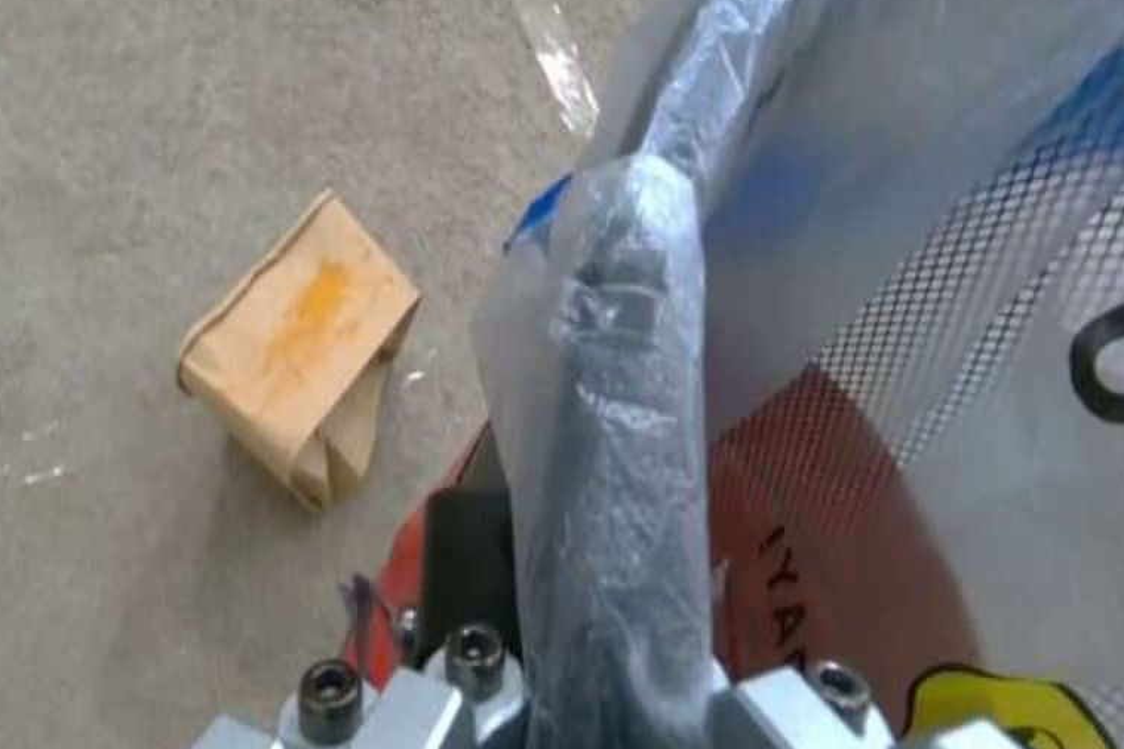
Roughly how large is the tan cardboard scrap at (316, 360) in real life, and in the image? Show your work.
True size: about 13.4 cm
Opposite edges: (241, 439), (402, 273)
Size in the image = sqrt((402 - 241)^2 + (439 - 273)^2) = 231 px
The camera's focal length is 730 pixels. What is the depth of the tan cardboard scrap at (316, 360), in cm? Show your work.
Depth = focal length * true size / size in the image = 730 * 13.4 / 231 = 42.3 cm
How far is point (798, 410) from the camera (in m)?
0.206
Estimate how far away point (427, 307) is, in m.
0.537
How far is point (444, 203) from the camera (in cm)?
57.2
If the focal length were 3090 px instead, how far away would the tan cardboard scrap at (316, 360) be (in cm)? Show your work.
Depth = focal length * true size / size in the image = 3090 * 13.4 / 231 = 179.2 cm
